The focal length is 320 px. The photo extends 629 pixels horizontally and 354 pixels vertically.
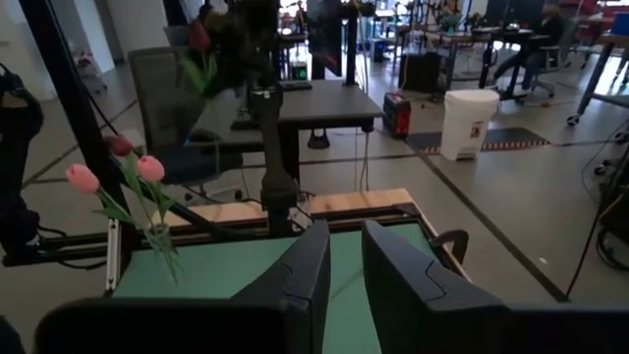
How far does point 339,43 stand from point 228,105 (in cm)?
62.3

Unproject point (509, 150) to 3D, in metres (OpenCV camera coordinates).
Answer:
(1.864, -0.261, 3.077)

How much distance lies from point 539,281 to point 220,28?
2.01 m

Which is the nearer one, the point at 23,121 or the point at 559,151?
the point at 23,121

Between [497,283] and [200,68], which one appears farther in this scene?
[497,283]

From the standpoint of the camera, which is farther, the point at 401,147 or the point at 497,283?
the point at 401,147

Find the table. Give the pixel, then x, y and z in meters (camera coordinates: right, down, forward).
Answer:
[296,102], at (-0.090, -0.317, 1.350)

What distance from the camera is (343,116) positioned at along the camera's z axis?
120.7cm

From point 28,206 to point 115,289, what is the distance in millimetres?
2429

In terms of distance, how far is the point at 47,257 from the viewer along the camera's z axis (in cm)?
74.6

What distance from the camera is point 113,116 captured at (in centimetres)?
388.0

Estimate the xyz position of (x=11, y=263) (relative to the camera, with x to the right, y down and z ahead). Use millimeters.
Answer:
(-713, 198, 736)

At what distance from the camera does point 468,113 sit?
2690 mm

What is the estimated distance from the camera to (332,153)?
310.1cm

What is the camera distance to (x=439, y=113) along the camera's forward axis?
3949mm

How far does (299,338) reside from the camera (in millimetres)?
45

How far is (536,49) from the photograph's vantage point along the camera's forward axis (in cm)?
402.7

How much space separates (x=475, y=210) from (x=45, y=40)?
241.5 cm
